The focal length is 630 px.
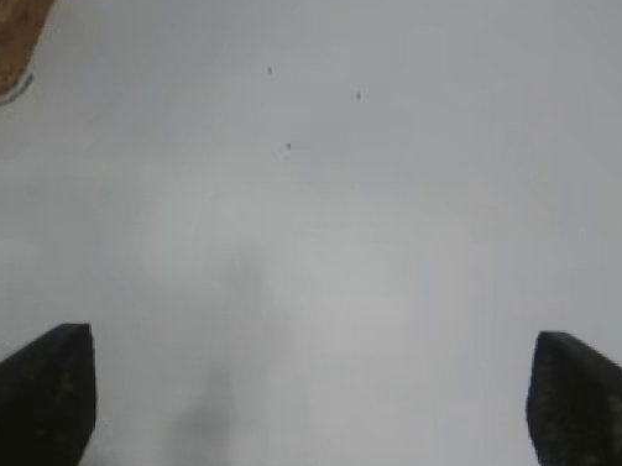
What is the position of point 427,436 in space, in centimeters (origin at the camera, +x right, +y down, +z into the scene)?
(6.0, 10.4, 33.1)

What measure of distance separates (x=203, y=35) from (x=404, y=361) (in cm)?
29.0

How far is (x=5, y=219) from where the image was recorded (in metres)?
0.399

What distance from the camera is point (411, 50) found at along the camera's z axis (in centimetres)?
47.3

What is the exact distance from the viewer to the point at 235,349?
35.5cm

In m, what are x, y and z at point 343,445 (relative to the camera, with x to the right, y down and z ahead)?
(0.016, 0.108, 0.329)

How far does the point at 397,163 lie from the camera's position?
42.1 centimetres

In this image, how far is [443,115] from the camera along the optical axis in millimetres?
441

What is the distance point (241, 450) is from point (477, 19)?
36.1 centimetres

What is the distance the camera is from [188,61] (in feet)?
1.535

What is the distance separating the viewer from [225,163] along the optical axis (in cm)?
42.1

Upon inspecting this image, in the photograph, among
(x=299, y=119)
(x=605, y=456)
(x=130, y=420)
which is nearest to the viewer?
(x=605, y=456)

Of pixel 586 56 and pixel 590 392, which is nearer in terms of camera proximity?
pixel 590 392

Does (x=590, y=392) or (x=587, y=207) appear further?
(x=587, y=207)

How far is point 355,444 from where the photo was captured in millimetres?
329

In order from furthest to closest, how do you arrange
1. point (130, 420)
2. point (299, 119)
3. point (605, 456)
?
point (299, 119)
point (130, 420)
point (605, 456)

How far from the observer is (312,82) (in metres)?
0.458

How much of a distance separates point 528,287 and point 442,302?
0.053 meters

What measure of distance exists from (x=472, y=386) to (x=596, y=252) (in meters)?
0.119

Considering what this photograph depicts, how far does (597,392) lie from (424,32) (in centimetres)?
42.5

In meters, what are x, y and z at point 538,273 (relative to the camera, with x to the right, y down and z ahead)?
(0.135, 0.024, 0.379)

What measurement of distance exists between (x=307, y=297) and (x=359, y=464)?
95 millimetres

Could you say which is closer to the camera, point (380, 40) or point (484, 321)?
point (484, 321)
